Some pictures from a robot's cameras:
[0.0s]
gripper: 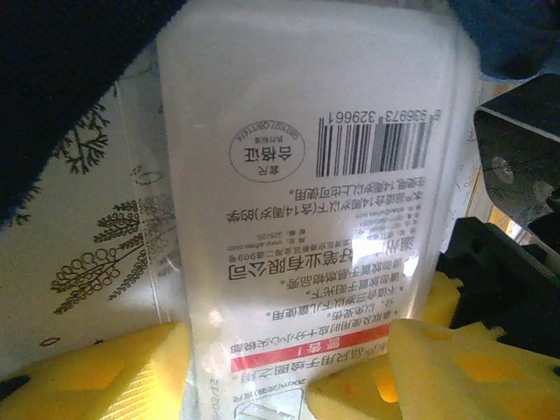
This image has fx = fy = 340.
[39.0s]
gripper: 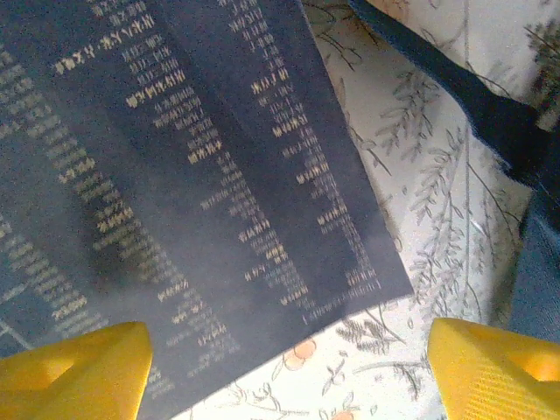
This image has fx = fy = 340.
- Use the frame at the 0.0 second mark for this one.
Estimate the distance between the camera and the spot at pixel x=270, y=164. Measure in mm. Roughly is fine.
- Roughly 76 mm from the viewpoint.
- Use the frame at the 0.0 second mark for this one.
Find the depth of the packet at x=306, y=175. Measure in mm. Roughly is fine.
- The depth is 80 mm.
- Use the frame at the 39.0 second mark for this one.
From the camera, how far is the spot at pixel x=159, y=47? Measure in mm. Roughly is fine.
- Depth: 85 mm.
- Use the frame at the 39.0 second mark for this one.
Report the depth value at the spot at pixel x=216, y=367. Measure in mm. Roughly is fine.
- Looks like 128 mm.
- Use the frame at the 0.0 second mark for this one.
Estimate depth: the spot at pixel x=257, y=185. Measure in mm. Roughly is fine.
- Somewhere near 77 mm.
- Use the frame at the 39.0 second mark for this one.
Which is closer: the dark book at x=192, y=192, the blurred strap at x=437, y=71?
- That would be the dark book.
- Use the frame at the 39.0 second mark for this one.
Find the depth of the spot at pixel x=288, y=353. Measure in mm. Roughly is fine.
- Around 149 mm.
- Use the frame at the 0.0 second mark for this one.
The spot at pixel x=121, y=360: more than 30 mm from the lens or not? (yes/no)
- yes
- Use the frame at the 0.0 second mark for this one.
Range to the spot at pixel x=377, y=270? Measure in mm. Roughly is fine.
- That's 99 mm.
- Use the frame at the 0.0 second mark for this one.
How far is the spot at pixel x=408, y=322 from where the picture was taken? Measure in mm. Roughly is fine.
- The camera is 84 mm from the spot at pixel x=408, y=322.
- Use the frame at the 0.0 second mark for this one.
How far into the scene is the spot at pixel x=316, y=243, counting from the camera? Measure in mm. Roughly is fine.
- That's 88 mm.
